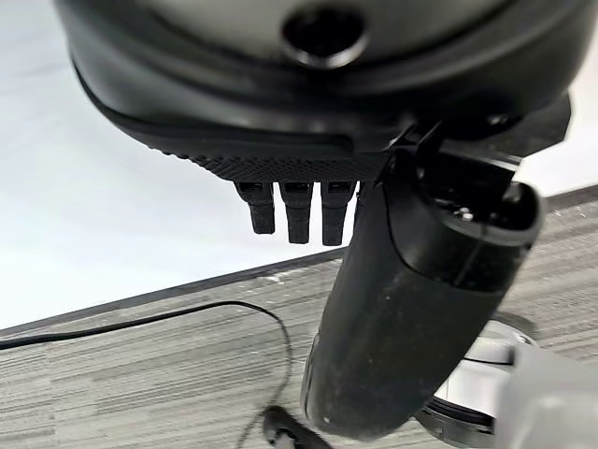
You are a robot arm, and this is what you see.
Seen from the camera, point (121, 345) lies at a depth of 65.6 centimetres.
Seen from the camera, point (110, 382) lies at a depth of 64.9 centimetres.
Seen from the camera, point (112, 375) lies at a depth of 65.1 centimetres.
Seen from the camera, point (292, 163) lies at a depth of 7.3 centimetres.
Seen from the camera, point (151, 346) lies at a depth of 64.7 centimetres.
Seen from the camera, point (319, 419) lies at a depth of 8.4 centimetres.
